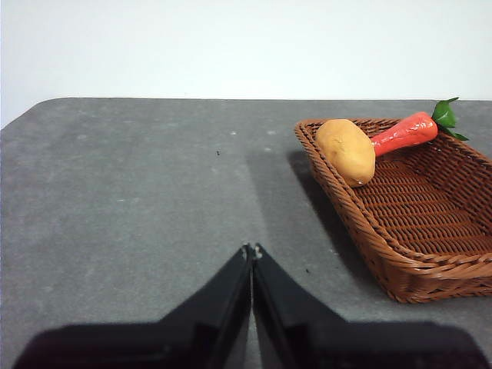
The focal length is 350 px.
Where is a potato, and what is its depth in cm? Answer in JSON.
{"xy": [347, 147], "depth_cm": 38.4}
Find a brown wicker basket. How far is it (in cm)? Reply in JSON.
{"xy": [417, 222], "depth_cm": 35.9}
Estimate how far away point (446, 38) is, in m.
0.745
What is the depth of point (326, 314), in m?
0.081
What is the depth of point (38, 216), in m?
0.354
